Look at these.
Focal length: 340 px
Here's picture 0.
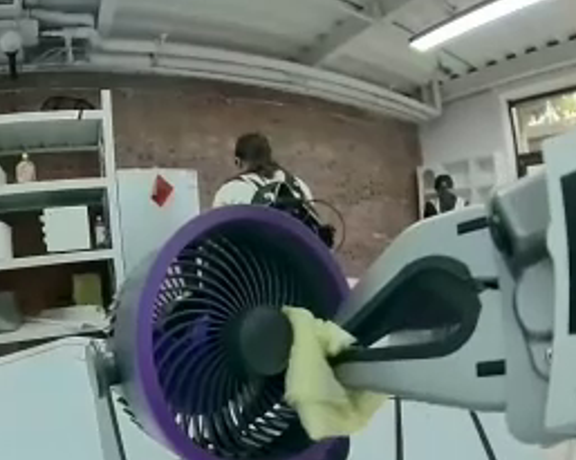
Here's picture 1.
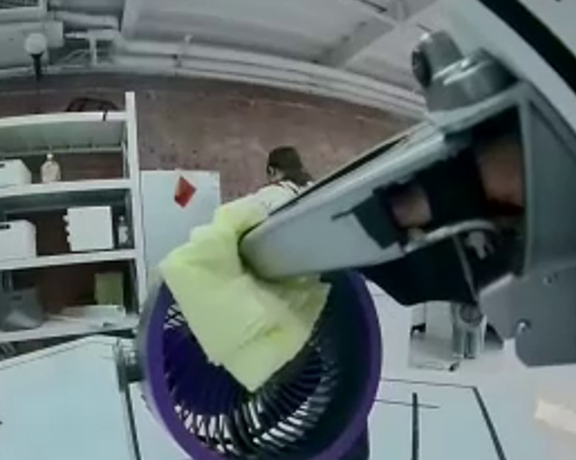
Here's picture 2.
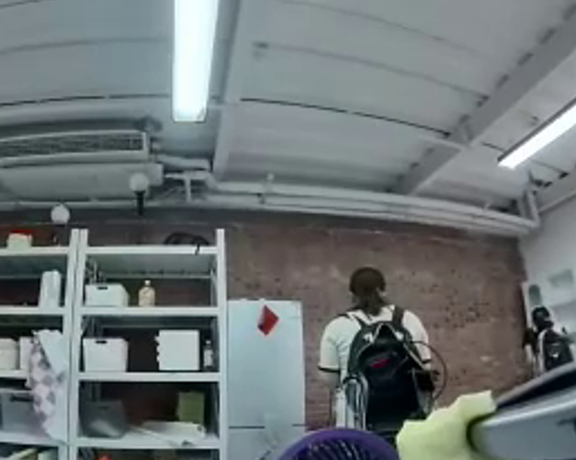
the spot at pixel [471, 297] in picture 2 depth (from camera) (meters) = 3.72
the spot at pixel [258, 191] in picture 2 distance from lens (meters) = 2.90
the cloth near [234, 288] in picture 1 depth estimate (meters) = 0.16
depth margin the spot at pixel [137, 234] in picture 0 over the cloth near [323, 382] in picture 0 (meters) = 1.74
